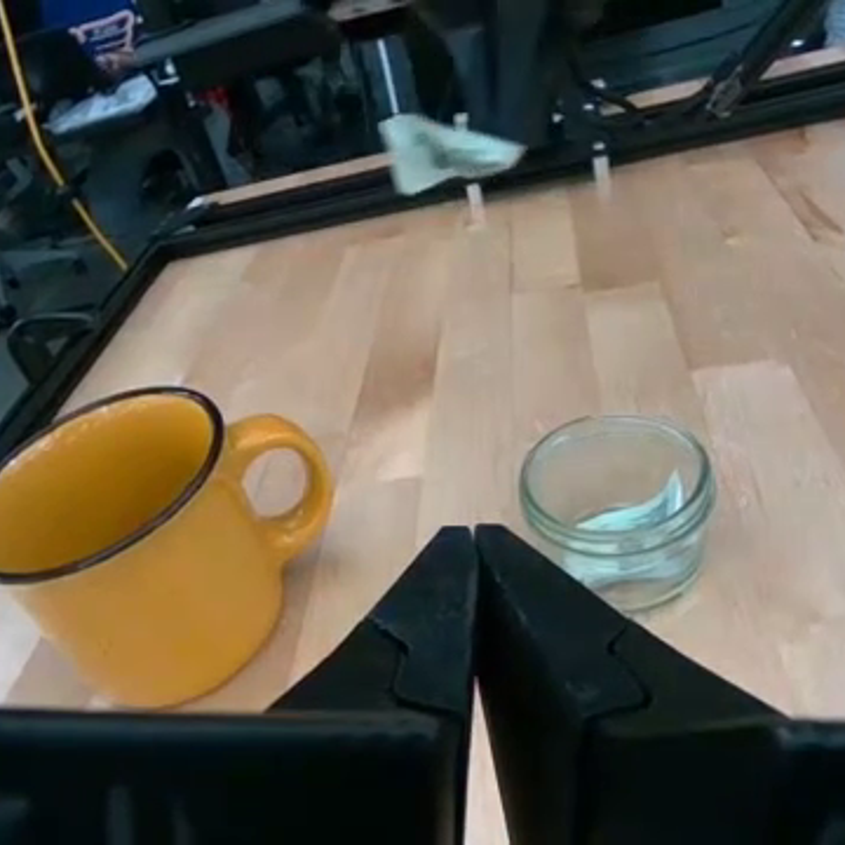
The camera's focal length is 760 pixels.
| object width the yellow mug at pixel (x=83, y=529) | 13cm |
